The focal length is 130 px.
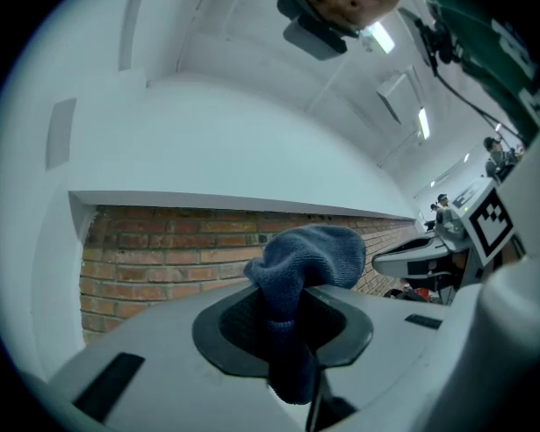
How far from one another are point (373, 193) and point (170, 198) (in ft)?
5.228

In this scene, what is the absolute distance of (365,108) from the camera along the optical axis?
65.23 inches

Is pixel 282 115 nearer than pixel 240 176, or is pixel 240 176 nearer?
pixel 240 176

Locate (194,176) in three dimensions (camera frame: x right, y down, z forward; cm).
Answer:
(-24.7, -13.1, 39.5)

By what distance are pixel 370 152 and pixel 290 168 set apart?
326.9 centimetres

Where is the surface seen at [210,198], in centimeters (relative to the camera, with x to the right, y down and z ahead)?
(-19.4, -5.9, 41.1)

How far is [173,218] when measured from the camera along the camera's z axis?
438 mm

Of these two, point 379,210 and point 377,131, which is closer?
point 379,210

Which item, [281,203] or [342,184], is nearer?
[281,203]

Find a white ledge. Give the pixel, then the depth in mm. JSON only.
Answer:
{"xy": [229, 201], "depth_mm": 452}

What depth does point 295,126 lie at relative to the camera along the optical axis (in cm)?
103.6

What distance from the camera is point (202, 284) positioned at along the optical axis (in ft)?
1.253

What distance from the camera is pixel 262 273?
94mm

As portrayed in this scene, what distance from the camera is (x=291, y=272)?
87 millimetres

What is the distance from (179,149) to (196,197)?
0.216 m

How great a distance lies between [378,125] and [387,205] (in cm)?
206.0

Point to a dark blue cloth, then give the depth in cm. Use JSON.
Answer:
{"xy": [306, 256], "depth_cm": 9.1}

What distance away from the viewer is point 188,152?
1.400ft

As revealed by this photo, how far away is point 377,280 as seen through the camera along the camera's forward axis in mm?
740
